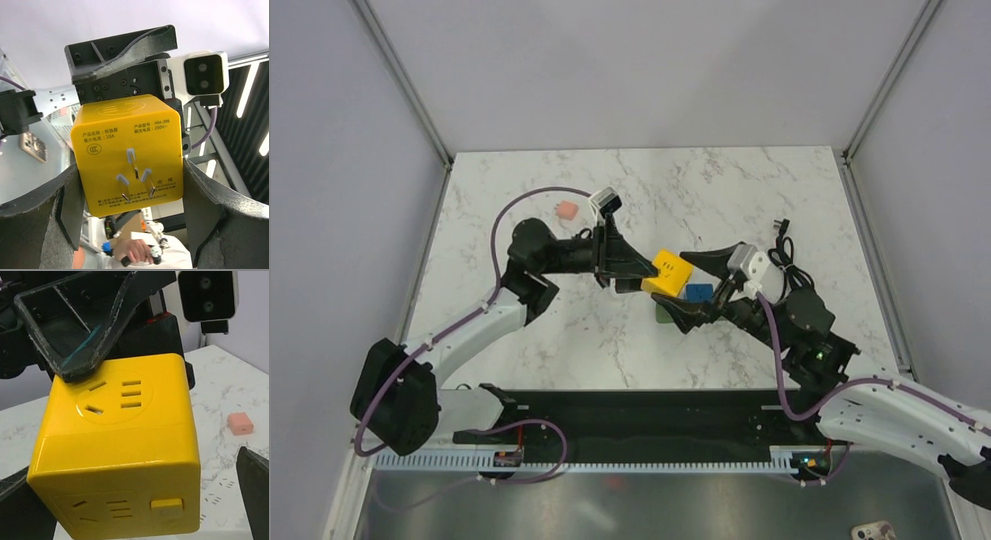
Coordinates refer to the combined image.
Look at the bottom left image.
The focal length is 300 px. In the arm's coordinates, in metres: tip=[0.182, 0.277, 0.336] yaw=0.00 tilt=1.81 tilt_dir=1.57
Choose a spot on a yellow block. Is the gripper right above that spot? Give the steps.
Yellow block: at (122, 447)
Going straight down, the gripper lands at: (151, 458)
Gap right in the picture ≈ -0.009 m
Gap up in the picture ≈ -0.032 m (measured in the arm's xy plane; from this camera angle, the point appears above the landing spot)
Picture right, in the arm's axes = (cos(yaw), sin(yaw)) = (cos(0.00), sin(0.00)) = (1.000, 0.000)
Picture up, in the arm's axes = (-sin(yaw), cos(yaw)) = (0.000, 1.000)
Move = gap right × picture right + gap up × picture up = -0.009 × (1.000, 0.000) + (-0.032) × (0.000, 1.000) = (-0.009, -0.032) m
Goal = tip + move = (0.182, 0.277) + (-0.009, -0.032) = (0.173, 0.245) m
Distance to move = √((-0.009)² + (-0.032)²) = 0.033 m
Lined up (within 0.02 m)? 0.033 ≥ 0.02, so no
